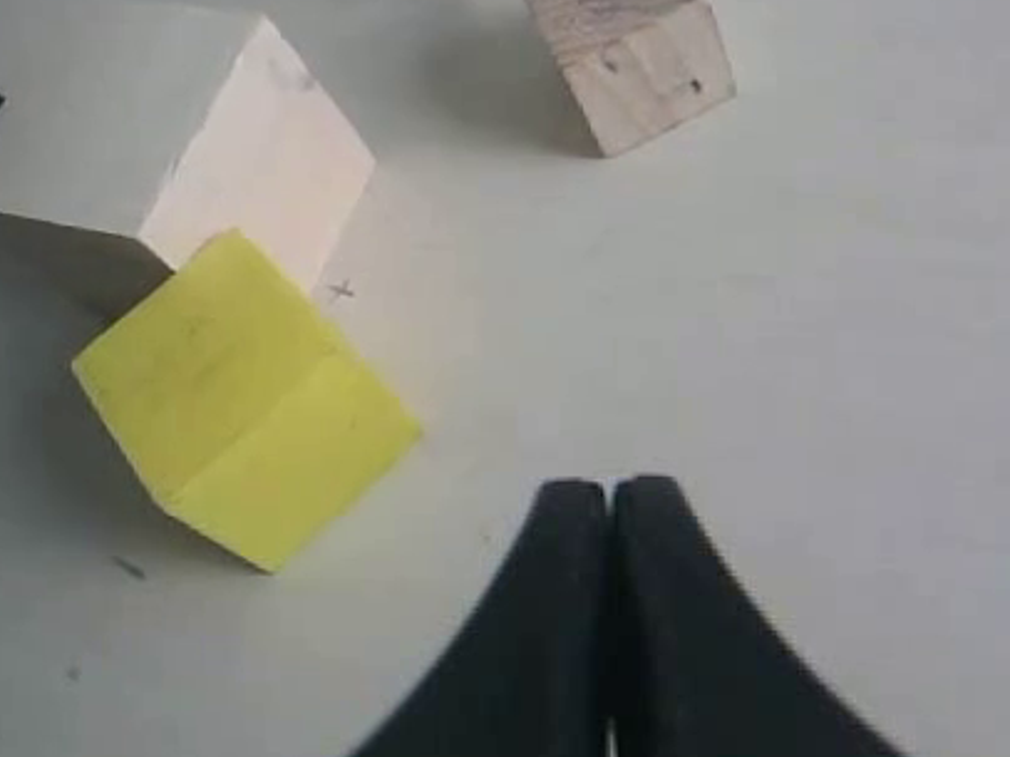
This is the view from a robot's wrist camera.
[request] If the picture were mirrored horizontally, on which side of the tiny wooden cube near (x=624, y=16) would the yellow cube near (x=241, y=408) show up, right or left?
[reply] right
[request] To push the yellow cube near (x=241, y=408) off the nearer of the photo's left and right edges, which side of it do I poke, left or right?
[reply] right
